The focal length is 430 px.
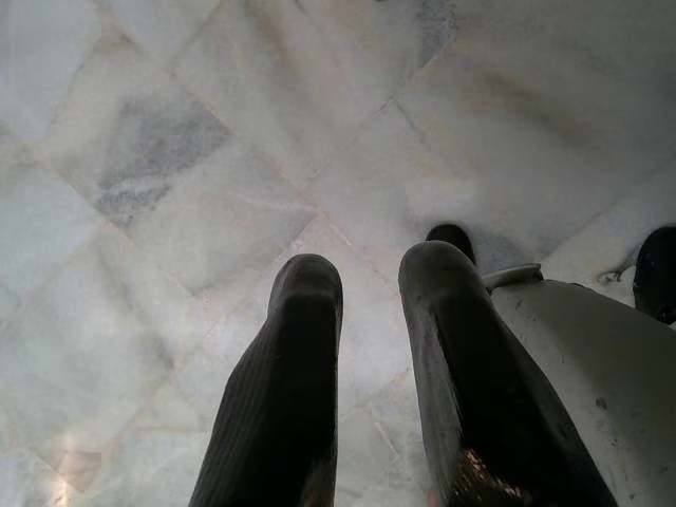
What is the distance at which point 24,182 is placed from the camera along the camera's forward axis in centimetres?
73.2

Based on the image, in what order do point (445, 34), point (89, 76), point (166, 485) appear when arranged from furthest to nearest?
1. point (166, 485)
2. point (89, 76)
3. point (445, 34)

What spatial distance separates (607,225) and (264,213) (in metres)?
0.505

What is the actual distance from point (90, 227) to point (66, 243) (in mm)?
56

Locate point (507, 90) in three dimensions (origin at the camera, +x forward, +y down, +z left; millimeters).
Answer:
(614, -230, -236)

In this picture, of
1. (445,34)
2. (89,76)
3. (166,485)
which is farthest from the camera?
(166,485)

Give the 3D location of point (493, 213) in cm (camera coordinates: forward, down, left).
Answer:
(63.3, -5.6, -22.2)

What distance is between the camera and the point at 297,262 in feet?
0.349

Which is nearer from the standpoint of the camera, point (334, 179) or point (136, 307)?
point (334, 179)

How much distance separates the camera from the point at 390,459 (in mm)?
724

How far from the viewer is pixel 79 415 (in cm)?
79.4

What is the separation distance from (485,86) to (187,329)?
0.602 meters

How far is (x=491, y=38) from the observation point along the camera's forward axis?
611 millimetres

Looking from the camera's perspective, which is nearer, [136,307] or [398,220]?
[398,220]

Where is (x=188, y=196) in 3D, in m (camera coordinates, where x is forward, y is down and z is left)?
(0.694, -0.089, 0.244)

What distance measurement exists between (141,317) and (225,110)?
1.231ft

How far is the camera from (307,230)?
0.674 metres

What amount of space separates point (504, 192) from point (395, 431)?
41.6 centimetres

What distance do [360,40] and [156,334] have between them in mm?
576

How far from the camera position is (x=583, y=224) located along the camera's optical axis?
62.2 cm

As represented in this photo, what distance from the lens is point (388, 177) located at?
646 millimetres

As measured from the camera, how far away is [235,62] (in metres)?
0.661
